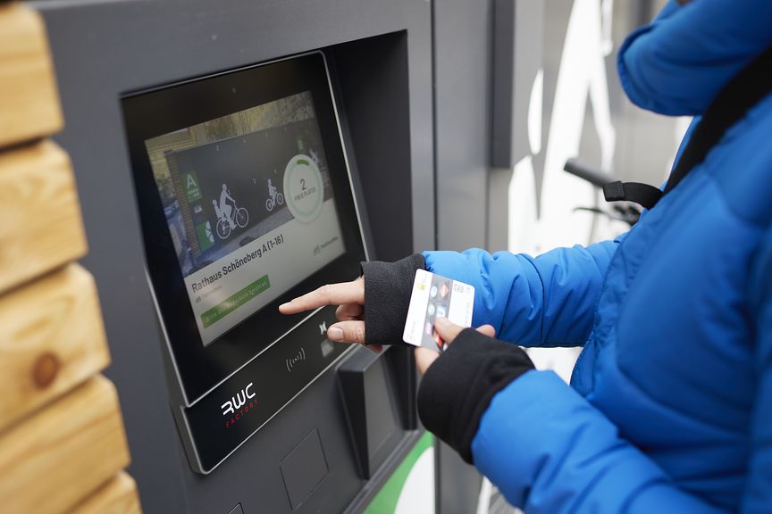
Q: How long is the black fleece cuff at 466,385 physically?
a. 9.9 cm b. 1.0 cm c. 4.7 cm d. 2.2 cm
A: a
